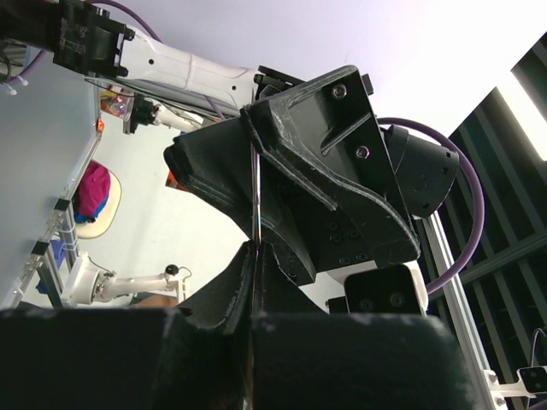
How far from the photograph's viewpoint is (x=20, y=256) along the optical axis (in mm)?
645

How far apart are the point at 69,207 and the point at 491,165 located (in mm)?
2721

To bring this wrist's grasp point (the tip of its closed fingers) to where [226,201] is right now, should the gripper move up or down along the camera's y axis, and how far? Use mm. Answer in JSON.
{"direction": "up", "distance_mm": 20}

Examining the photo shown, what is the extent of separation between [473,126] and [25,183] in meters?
2.89

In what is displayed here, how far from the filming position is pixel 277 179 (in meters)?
0.17

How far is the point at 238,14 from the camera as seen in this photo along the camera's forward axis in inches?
27.35

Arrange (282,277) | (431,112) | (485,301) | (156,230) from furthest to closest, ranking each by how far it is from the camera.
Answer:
(485,301) → (156,230) → (431,112) → (282,277)

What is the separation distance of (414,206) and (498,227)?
102.20 inches

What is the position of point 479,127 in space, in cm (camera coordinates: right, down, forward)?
(161.1, -62.9, 257.6)

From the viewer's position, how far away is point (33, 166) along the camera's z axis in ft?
1.99

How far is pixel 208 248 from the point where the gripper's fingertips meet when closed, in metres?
2.00

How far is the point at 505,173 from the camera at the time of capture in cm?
237.3

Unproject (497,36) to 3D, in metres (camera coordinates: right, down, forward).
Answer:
(0.506, -0.388, 0.746)

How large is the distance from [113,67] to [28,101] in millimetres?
218

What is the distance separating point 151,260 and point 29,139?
1.45 meters

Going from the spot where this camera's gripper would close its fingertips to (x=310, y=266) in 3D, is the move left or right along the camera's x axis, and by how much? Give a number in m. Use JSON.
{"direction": "right", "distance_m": 0.027}

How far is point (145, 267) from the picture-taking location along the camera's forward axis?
1891 millimetres

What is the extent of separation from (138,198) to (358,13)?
67.27 inches

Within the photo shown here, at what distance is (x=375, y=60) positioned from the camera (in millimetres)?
784

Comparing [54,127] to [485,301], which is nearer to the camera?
[54,127]

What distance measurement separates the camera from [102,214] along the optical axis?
142.8 cm

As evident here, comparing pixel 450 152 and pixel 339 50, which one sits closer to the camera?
pixel 450 152

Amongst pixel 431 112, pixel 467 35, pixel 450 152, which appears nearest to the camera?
pixel 450 152

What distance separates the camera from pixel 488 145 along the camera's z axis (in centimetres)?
250.8

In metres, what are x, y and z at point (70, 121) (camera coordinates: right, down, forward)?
(-0.442, -0.191, 0.730)

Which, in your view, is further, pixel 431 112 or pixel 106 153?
pixel 106 153

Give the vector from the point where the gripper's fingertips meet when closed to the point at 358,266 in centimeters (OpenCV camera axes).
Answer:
(5.9, 1.9, 6.1)
